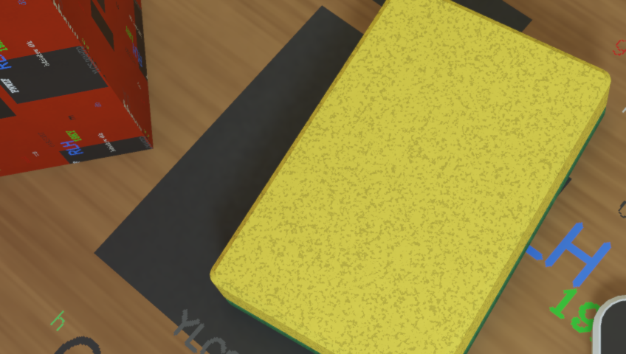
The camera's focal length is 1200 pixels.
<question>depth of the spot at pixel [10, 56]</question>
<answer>about 0.322 meters</answer>
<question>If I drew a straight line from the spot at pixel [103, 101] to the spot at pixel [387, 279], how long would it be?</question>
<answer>about 0.099 meters</answer>
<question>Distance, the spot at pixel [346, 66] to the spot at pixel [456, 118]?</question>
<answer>about 0.038 meters</answer>
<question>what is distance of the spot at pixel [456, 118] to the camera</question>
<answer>about 0.348 meters</answer>
